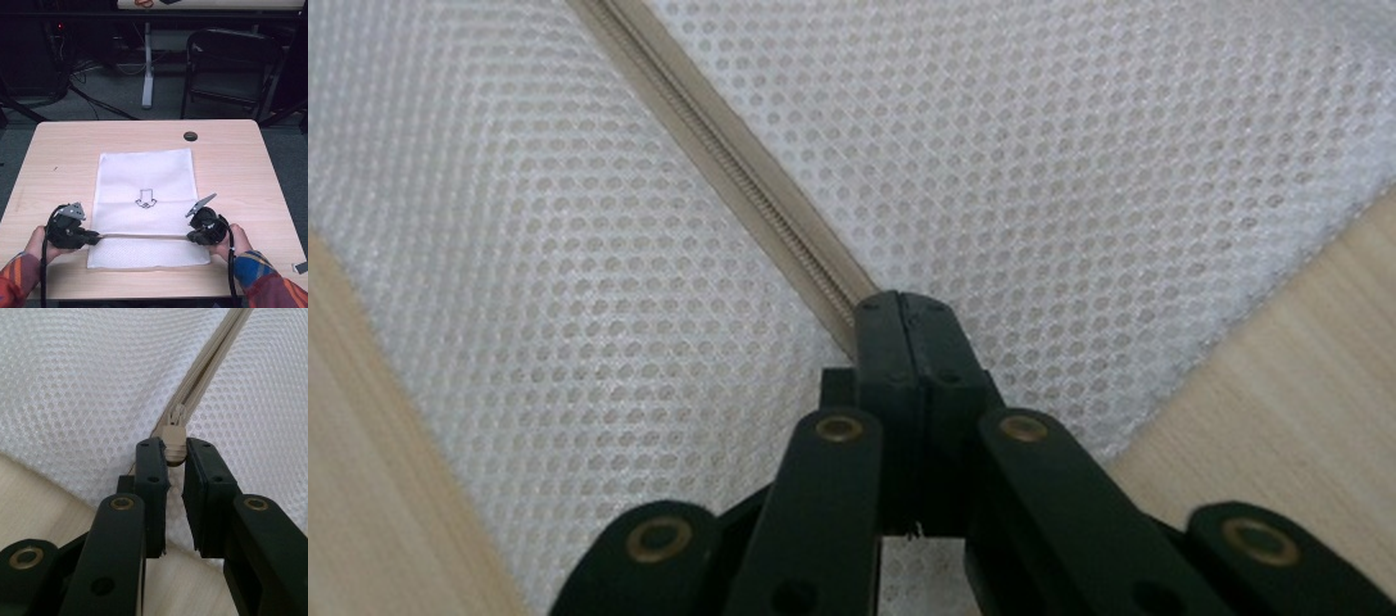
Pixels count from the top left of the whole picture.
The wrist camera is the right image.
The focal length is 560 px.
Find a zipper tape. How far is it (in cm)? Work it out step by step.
Position in the image: (732, 154)
Edges: (709, 179), (758, 139)
Span in pixels = sqrt((758 - 709)^2 + (179 - 139)^2) = 63 px
True span: about 1.2 cm
Depth = focal length * true span / span in pixels = 560 * 1.2 / 63 = 10.7 cm
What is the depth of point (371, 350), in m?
0.123
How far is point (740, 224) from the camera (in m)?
0.102
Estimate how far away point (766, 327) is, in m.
0.099
